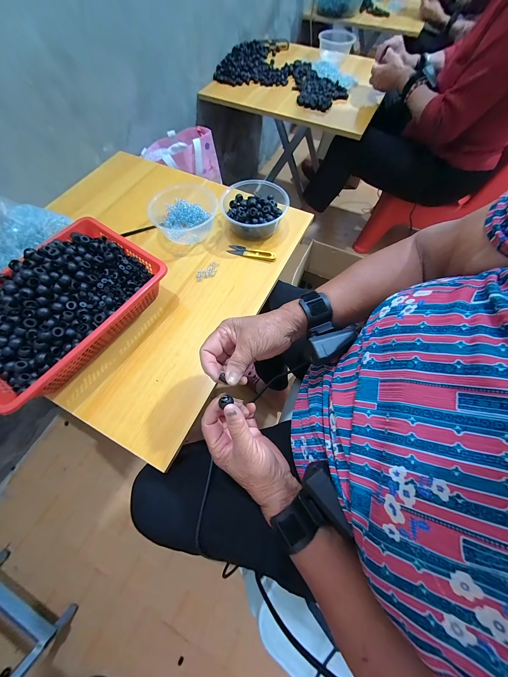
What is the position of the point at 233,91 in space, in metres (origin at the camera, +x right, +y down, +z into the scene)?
(-0.071, -0.854, 0.789)

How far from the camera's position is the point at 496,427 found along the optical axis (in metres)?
0.136

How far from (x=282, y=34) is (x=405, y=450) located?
5.126 feet

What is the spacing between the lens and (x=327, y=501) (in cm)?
24.0

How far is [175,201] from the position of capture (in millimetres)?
514

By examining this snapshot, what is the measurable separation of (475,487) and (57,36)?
92.4cm

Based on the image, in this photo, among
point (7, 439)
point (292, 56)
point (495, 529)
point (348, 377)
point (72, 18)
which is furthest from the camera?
point (292, 56)

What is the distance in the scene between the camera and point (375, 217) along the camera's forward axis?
1006 mm

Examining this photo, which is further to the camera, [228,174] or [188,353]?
[228,174]

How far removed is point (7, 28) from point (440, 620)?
919mm

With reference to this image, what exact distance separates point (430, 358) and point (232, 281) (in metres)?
0.367

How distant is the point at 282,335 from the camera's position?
0.940ft

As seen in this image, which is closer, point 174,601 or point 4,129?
point 4,129

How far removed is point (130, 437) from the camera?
1.121ft

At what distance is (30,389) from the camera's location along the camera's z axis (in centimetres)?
30.9

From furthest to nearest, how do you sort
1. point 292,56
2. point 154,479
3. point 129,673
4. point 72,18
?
1. point 292,56
2. point 129,673
3. point 72,18
4. point 154,479

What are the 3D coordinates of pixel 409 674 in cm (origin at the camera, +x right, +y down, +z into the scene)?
(11.8, 25.6, 17.4)

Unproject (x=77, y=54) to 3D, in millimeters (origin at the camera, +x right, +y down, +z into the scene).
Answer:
(-383, -616, 495)

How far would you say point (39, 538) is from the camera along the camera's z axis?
27.81 inches

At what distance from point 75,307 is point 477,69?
40.88 inches

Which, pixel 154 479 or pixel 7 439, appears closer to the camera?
pixel 154 479

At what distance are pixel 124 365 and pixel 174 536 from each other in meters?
0.263

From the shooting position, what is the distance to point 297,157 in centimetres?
132.9
